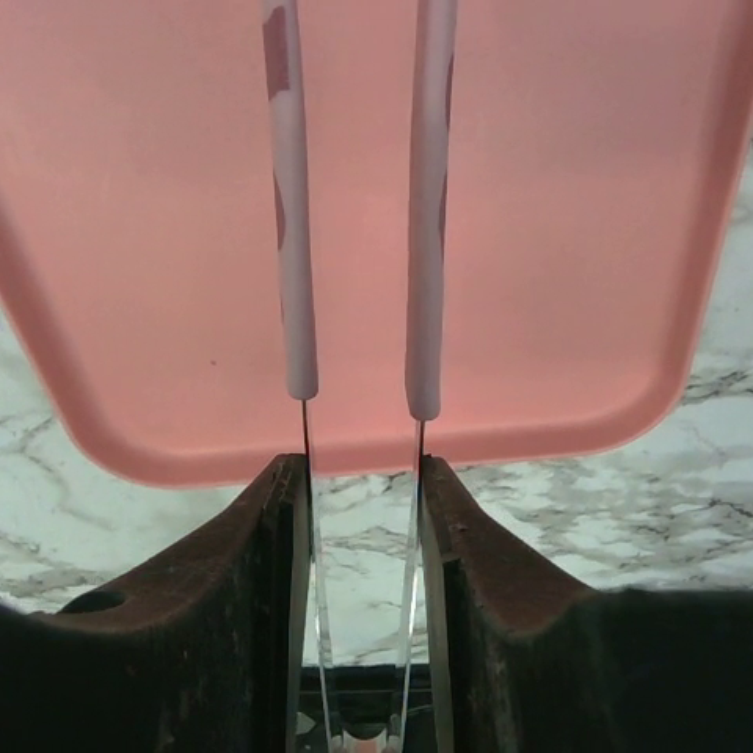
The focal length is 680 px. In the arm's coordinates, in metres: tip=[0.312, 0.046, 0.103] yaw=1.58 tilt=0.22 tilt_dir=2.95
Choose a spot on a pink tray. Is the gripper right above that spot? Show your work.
Pink tray: pixel (83, 105)
Where the gripper would land: (361, 273)
Offset right in the picture ≈ -0.072 m
Offset up in the picture ≈ 0.055 m
Picture right, in the arm's axes = (cos(yaw), sin(yaw)) = (cos(1.58), sin(1.58)) = (-0.009, 1.000)
Picture up, in the arm's axes = (-sin(yaw), cos(yaw)) = (-1.000, -0.009)
Move = offset right × picture right + offset up × picture up = -0.072 × (-0.009, 1.000) + 0.055 × (-1.000, -0.009) = (-0.054, -0.072) m
Goal = tip + move = (0.312, 0.046) + (-0.054, -0.072) = (0.258, -0.026) m
Length of the move = √((-0.054)² + (-0.072)²) = 0.090 m
Lined up (within 0.02 m)? 0.090 ≥ 0.02, so no
